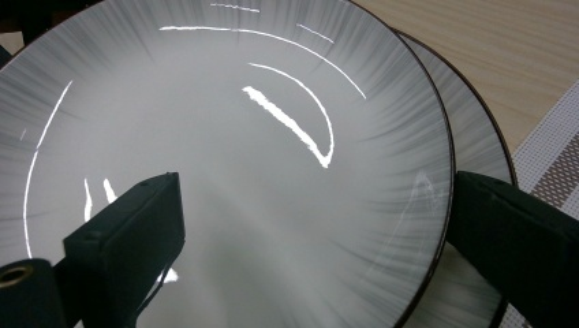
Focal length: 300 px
(1) From where this photo was taken, how far away is the top plate at 239,137?
(A) 6.2 inches
(B) 3.8 inches
Solution: A
(2) Say the depth of the spot at pixel 29,69.
(A) 52.7 inches
(B) 25.3 inches
(C) 12.2 inches
(D) 5.9 inches
Solution: D
(3) Need depth of the spot at pixel 395,181 from the camera.
(A) 37.1 inches
(B) 18.5 inches
(C) 4.6 inches
(D) 9.2 inches
Solution: C
